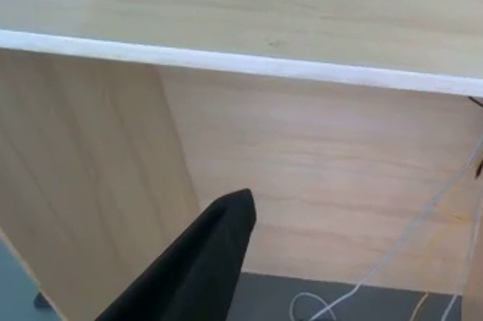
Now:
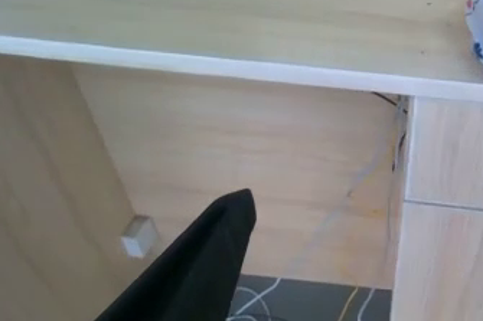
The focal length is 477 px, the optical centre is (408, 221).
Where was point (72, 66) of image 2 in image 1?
[165, 73]
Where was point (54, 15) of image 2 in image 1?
[245, 29]
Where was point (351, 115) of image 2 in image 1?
[441, 123]
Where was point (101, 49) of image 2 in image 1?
[312, 64]
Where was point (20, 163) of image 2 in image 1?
[120, 170]
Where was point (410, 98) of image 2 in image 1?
out of view
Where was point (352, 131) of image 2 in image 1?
[440, 138]
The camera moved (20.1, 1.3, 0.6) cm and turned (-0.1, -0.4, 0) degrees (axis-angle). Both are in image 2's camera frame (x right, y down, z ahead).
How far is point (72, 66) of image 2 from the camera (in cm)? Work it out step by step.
Match in image 1: (165, 73)
Lens distortion: too large to triangulate
Depth by eye ≈ 97.8 cm
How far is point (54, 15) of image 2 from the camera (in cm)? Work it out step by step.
Match in image 1: (245, 29)
Lens distortion: too large to triangulate
Depth by eye ≈ 48.4 cm
